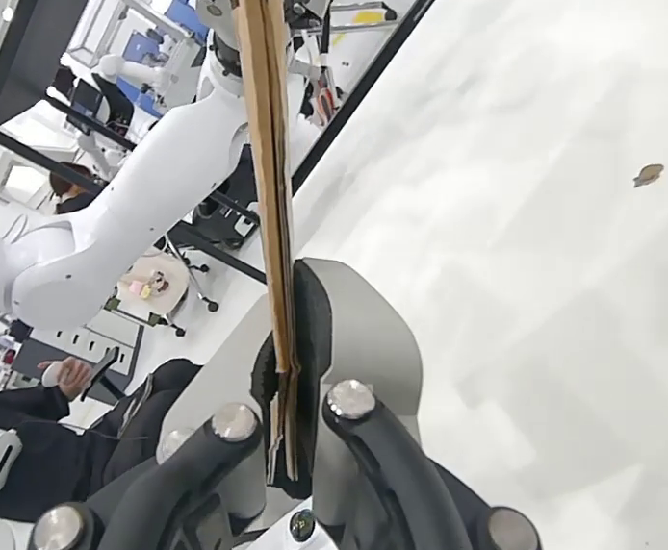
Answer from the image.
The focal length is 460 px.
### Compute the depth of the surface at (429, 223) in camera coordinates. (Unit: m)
0.355 metres

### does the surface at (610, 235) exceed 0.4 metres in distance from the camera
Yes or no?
no

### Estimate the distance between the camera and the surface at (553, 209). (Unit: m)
0.269 metres

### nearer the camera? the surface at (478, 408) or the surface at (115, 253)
the surface at (478, 408)

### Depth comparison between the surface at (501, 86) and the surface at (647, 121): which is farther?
the surface at (501, 86)

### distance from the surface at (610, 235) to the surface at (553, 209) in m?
0.041 metres

